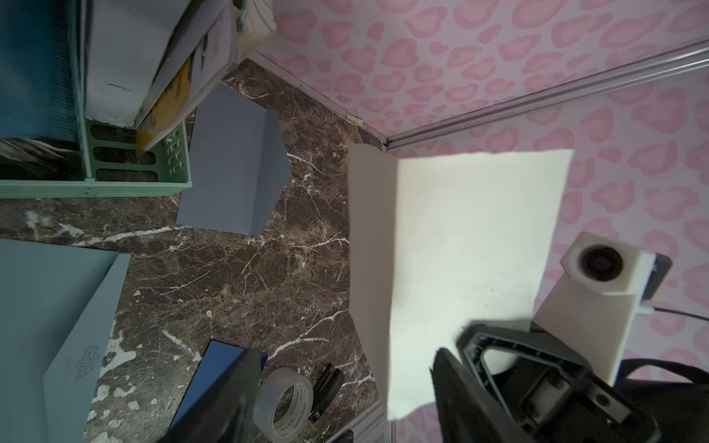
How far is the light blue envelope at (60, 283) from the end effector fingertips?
Distance is 346 millimetres.
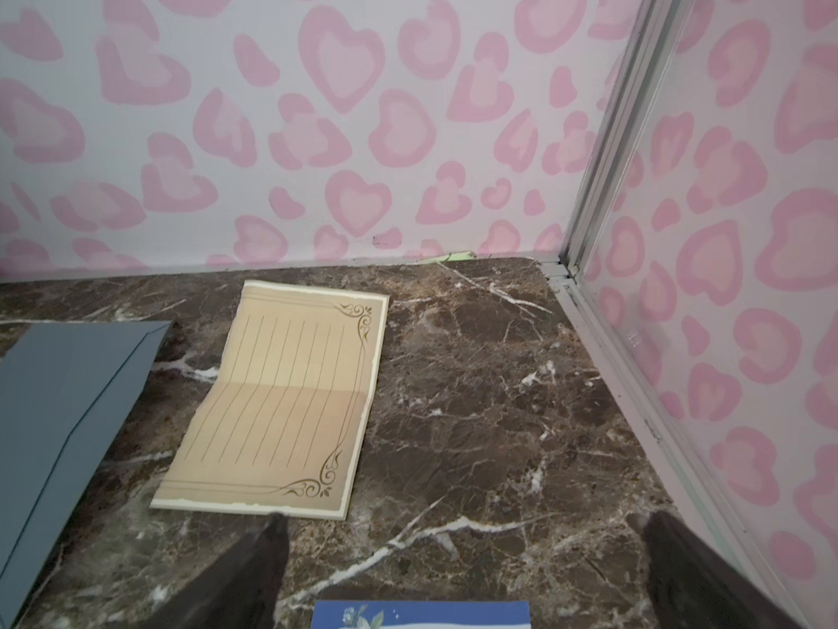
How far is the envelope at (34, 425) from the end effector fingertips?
Distance is 354 millimetres.
